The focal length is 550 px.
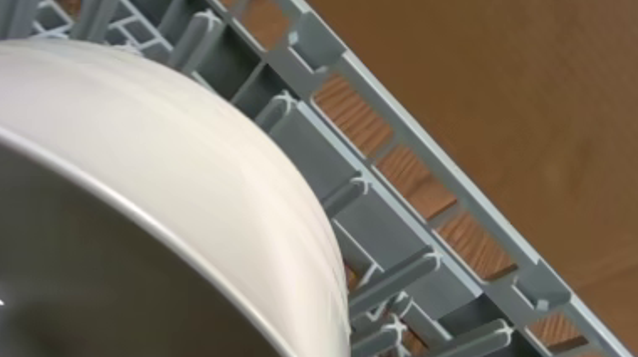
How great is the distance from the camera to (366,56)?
0.47 metres

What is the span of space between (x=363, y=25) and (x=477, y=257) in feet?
0.77

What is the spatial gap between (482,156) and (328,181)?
0.19 meters

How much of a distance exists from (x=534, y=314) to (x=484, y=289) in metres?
0.03

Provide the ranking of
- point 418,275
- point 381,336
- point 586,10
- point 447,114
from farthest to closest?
point 447,114 → point 586,10 → point 418,275 → point 381,336

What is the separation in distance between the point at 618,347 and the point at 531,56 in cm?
21.9

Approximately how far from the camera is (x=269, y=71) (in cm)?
32.0

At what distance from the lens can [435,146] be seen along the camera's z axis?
0.969 ft

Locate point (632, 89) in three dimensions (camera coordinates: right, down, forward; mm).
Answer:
(227, -64, 384)

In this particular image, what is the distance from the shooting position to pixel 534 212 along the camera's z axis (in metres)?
0.46

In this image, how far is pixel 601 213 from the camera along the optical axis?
43.3cm

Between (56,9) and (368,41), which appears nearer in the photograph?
(56,9)

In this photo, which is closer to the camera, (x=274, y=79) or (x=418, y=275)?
(x=418, y=275)

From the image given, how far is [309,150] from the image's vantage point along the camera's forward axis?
325 millimetres

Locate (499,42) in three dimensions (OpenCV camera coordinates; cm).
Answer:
(13.9, -10.4, 41.6)

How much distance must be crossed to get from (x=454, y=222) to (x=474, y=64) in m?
0.17

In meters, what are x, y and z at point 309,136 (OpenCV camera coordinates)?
(-0.005, -0.024, 0.321)

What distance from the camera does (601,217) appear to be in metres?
0.43

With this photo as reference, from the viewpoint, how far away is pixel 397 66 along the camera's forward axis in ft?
1.52

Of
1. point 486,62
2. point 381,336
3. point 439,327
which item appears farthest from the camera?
point 486,62

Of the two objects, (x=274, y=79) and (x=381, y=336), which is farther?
(x=274, y=79)

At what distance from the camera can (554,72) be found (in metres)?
0.41
